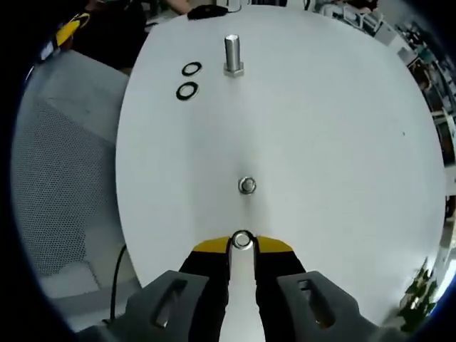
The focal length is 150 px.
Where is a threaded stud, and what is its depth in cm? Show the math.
Pixel: (247, 186)
Opposite edges: (238, 185), (256, 185)
Size in pixels = 256 - 238 = 18 px
True size ≈ 2.1 cm
Depth = focal length · true size / size in pixels = 150 · 2.1 / 18 = 17.5 cm
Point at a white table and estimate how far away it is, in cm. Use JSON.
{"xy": [342, 142], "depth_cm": 18.1}
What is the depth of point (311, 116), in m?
0.187
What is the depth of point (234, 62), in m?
0.167
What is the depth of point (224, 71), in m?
0.200
